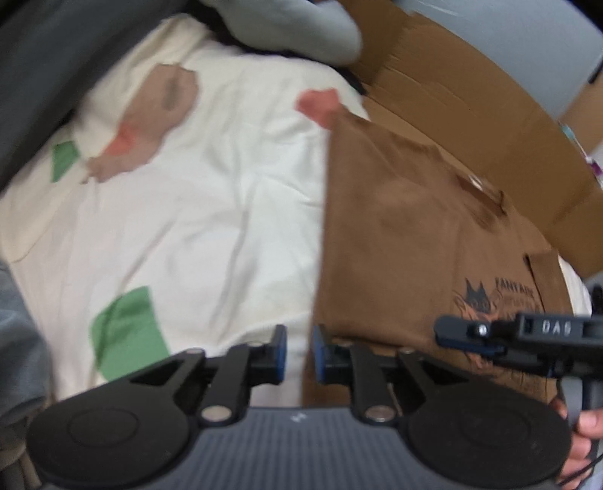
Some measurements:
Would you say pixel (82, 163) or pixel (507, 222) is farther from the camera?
pixel (507, 222)
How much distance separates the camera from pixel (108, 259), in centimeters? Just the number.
14.8
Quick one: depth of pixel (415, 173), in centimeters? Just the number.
30.3
